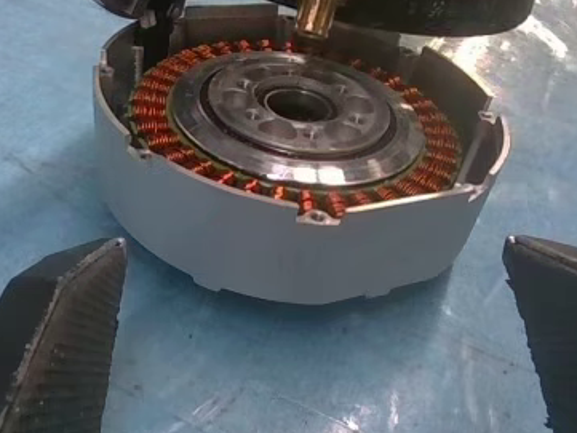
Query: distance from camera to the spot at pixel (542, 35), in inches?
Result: 11.2 in
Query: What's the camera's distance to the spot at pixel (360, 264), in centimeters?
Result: 11.9 cm
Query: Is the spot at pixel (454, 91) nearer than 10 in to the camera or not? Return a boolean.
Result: True
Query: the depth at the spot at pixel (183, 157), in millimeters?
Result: 126 mm
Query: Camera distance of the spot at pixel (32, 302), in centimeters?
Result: 7.2 cm
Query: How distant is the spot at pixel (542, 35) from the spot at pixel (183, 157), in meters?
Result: 0.218 m
